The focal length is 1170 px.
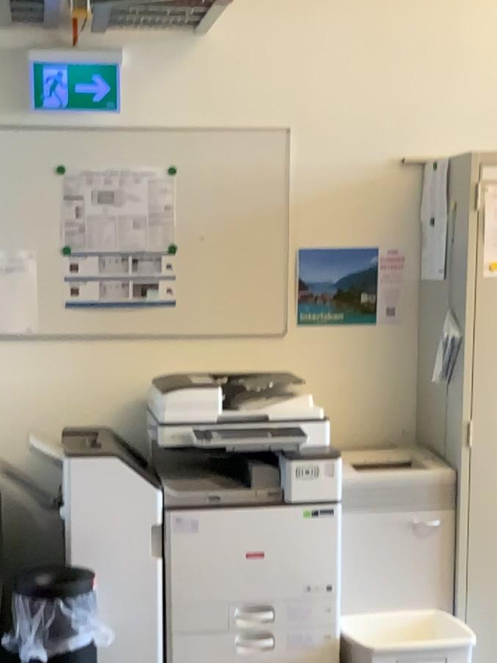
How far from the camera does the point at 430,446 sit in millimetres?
4297

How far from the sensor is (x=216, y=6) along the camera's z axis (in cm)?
374

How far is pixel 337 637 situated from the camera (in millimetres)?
3827

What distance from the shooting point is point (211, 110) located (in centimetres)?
435

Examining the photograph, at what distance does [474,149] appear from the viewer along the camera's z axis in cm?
446

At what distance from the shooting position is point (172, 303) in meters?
4.37

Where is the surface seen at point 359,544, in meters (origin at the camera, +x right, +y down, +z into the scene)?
(0.39, 0.74, 4.02)

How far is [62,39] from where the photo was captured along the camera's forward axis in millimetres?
4297

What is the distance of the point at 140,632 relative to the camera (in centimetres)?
371

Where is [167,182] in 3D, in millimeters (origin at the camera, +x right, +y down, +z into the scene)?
(-297, -538, 4316)

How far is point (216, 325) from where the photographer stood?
174 inches
